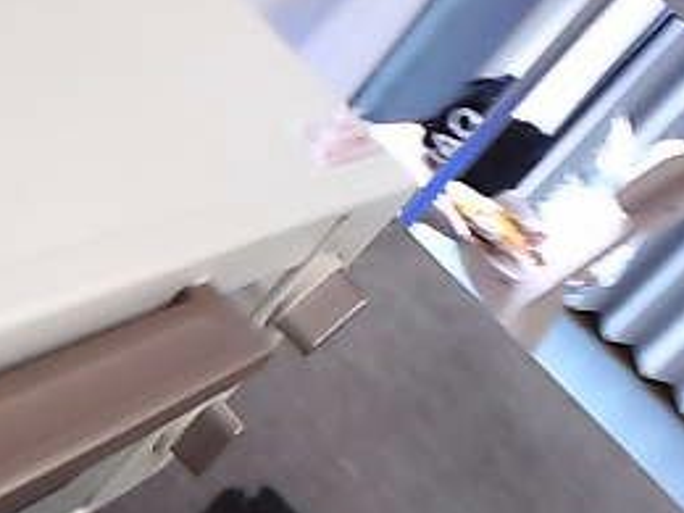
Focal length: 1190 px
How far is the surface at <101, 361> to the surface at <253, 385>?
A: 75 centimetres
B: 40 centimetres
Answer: B: 40 centimetres
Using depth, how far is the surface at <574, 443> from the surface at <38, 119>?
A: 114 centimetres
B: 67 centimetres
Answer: B: 67 centimetres
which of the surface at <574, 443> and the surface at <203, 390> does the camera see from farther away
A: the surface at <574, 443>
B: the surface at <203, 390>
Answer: A: the surface at <574, 443>
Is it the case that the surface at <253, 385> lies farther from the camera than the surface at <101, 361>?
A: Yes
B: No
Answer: A: Yes
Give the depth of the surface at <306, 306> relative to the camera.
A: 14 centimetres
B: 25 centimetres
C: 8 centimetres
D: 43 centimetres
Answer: D: 43 centimetres
